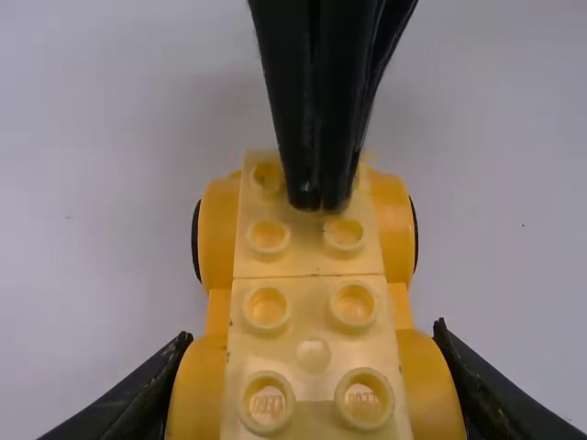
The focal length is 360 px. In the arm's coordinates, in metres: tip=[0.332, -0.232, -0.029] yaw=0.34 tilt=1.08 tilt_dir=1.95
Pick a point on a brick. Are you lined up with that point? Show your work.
Brick: pixel (306, 254)
Going straight down, the gripper lands at: (303, 353)
Error right in the picture ≈ 0.003 m
Error up in the picture ≈ 0.013 m
Picture right, in the arm's axes = (cos(yaw), sin(yaw)) = (cos(0.34), sin(0.34)) = (0.943, 0.333)
Picture up, in the arm's axes = (-sin(yaw), cos(yaw)) = (-0.333, 0.943)
Move = error right * picture right + error up * picture up = 0.003 * (0.943, 0.333) + 0.013 * (-0.333, 0.943) = (-0.002, 0.013) m
New position = tip + move = (0.332, -0.232) + (-0.002, 0.013) = (0.330, -0.219) m
Distance to move = sqrt((-0.002)^2 + 0.013^2) = 0.013 m
Lined up (within 0.02 m)? 0.013 < 0.02, so yes
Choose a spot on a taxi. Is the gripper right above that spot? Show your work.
Taxi: pixel (218, 230)
Going straight down, the gripper lands at: (303, 353)
Error right in the picture ≈ -0.020 m
Error up in the picture ≈ 0.024 m
Picture right, in the arm's axes = (cos(yaw), sin(yaw)) = (cos(0.34), sin(0.34)) = (0.943, 0.333)
Picture up, in the arm's axes = (-sin(yaw), cos(yaw)) = (-0.333, 0.943)
Move = error right * picture right + error up * picture up = -0.020 * (0.943, 0.333) + 0.024 * (-0.333, 0.943) = (-0.027, 0.016) m
New position = tip + move = (0.332, -0.232) + (-0.027, 0.016) = (0.305, -0.216) m
Distance to move = sqrt((-0.027)^2 + 0.016^2) = 0.031 m
Lined up (within 0.02 m)? 0.031 >= 0.02, so no
